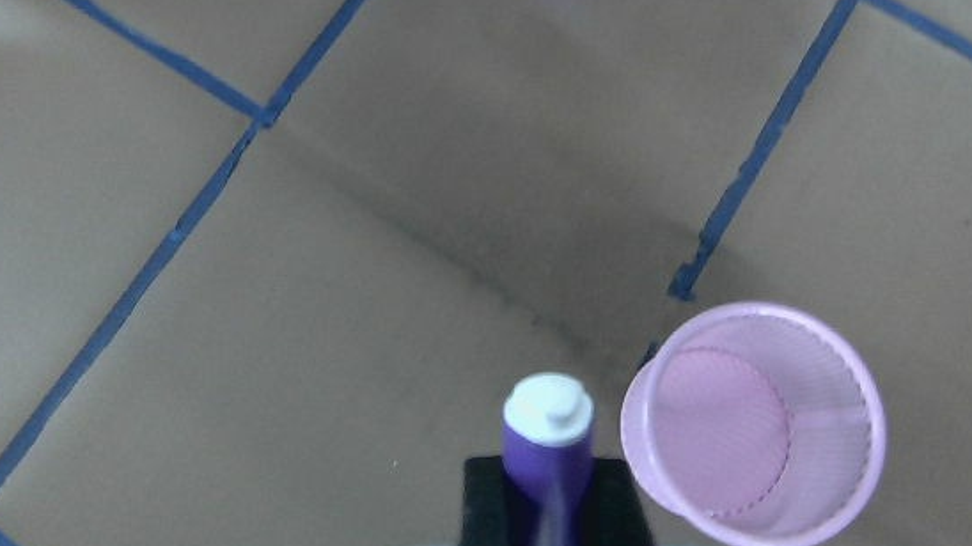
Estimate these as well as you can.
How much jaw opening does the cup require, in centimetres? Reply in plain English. Width-wise, the cup comes in at 9.2 cm.
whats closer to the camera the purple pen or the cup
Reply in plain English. Out of the purple pen and the cup, closest to the camera is the purple pen.
